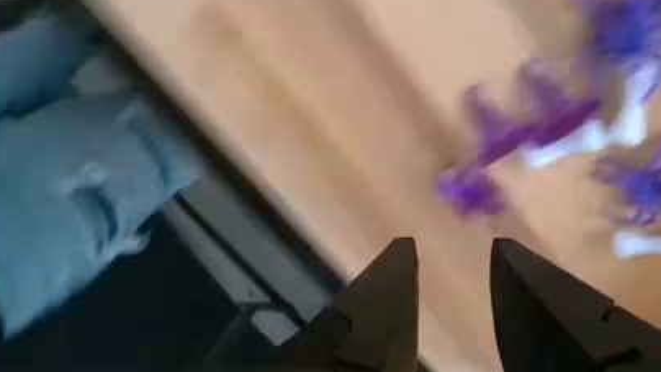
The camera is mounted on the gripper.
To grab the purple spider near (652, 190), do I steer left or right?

Right

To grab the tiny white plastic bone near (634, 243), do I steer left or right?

Right

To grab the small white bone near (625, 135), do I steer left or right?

Right

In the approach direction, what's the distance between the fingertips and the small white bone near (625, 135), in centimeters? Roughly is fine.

4 centimeters

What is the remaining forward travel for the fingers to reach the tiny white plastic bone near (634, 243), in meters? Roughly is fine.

0.05 meters

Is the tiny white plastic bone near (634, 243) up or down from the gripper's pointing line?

Down

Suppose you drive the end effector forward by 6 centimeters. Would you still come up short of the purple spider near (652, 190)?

No

